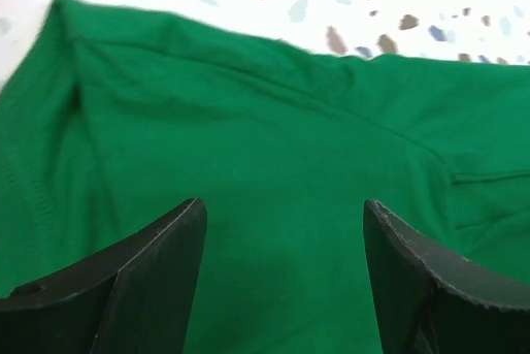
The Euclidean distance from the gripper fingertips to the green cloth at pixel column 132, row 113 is 0.088 metres.
